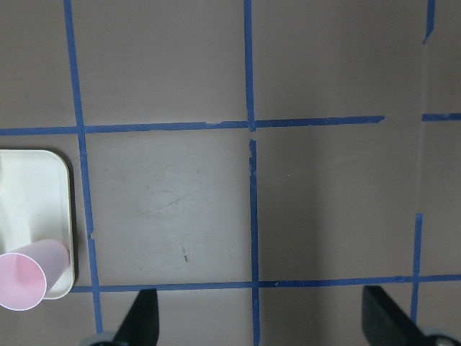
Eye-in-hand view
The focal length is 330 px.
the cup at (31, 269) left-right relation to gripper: left
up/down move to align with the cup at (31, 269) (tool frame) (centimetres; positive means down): 11
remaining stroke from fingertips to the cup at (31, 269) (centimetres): 30
